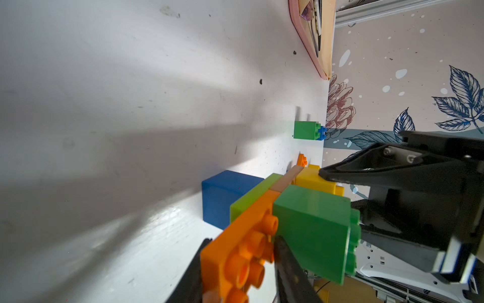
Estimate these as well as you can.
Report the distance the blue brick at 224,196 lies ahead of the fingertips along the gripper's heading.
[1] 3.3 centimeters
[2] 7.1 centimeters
[1]
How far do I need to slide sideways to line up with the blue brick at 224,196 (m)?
left 0.012 meters
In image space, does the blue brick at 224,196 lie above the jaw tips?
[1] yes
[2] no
[1]
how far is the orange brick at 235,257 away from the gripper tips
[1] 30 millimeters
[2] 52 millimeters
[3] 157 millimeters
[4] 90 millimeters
[1]
